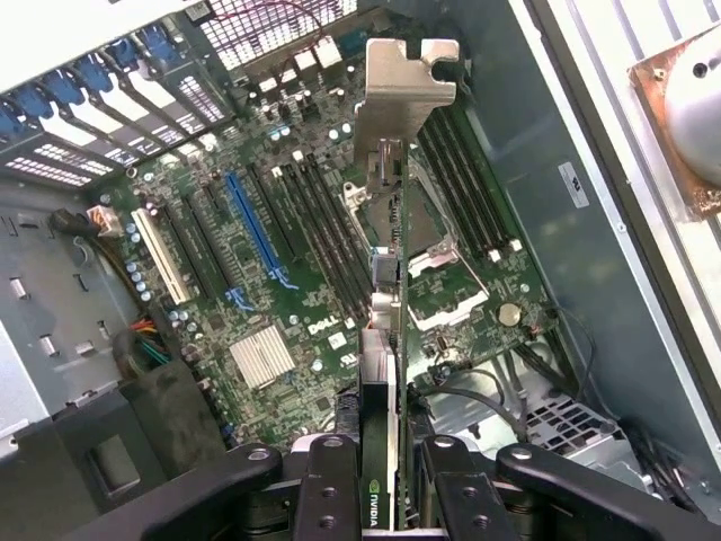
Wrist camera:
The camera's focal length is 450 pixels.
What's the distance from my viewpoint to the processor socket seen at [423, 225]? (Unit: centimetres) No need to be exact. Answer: 38
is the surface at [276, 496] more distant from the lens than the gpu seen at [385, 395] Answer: no
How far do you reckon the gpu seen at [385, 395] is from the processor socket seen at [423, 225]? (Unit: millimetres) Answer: 265
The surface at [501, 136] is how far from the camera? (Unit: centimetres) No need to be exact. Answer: 35
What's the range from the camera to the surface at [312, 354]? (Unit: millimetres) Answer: 386
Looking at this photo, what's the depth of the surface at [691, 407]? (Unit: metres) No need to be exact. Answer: 0.25
